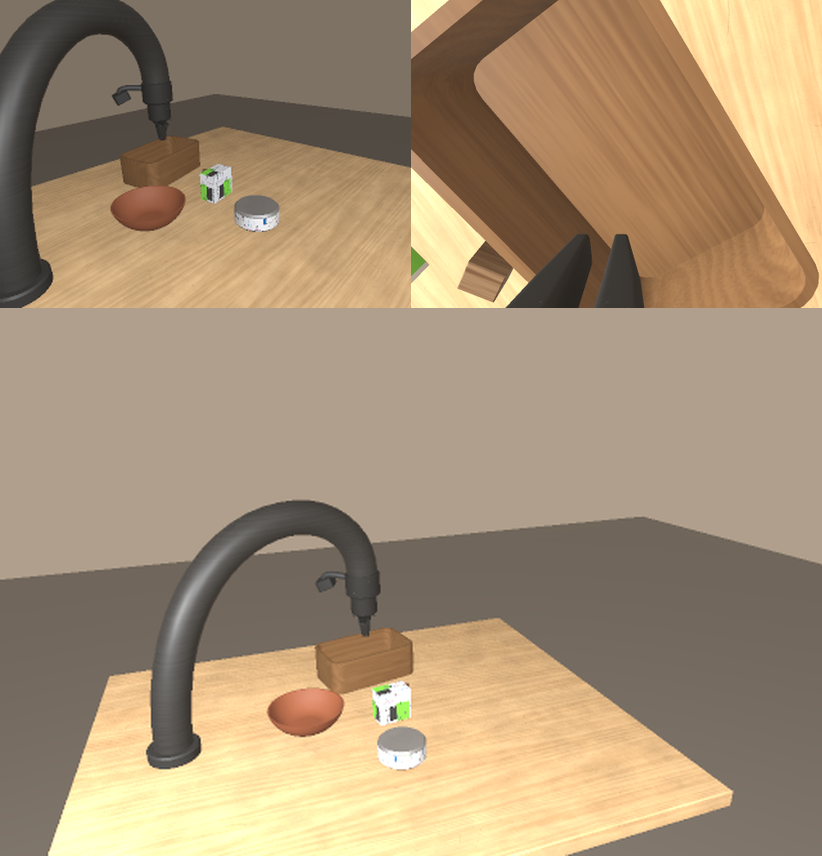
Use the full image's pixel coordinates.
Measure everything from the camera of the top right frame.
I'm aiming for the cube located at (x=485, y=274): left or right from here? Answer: left
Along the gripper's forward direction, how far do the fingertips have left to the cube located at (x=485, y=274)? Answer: approx. 6.8 centimetres
